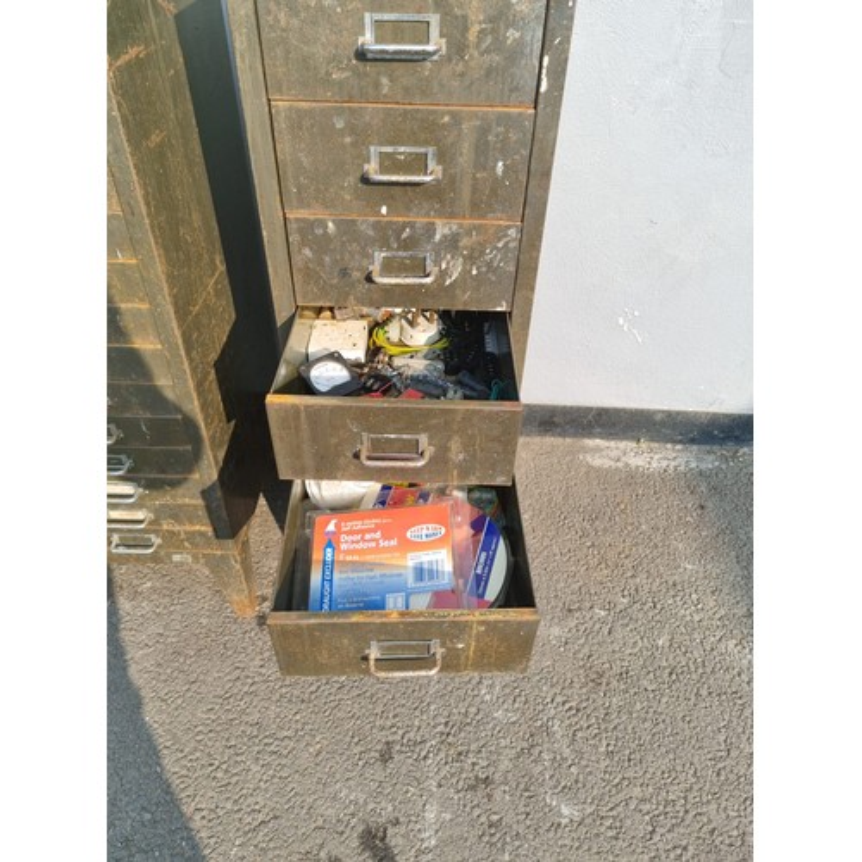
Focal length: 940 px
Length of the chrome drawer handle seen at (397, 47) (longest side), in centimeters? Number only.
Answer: 8.3
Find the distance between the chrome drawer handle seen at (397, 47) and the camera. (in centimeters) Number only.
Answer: 92.0
